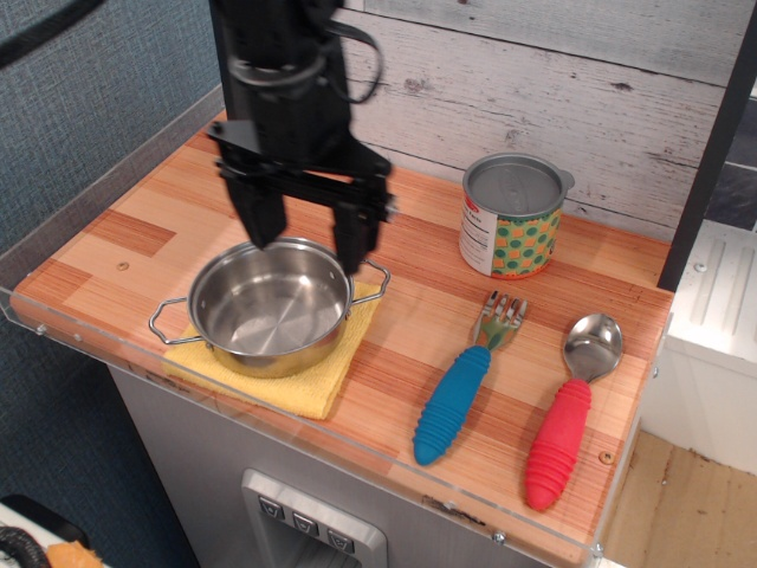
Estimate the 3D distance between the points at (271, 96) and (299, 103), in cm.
1.3
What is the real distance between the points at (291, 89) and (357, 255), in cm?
8.9
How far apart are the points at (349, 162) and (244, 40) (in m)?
0.07
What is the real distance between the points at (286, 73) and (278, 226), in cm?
11.6
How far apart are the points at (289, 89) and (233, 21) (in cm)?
3.5
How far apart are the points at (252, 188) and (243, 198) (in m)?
0.007
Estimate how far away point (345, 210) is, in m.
0.34
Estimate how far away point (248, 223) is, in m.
0.38
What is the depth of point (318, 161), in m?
0.33
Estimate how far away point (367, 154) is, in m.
0.33
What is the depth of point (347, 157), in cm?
33.3
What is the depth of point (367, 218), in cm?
34.6
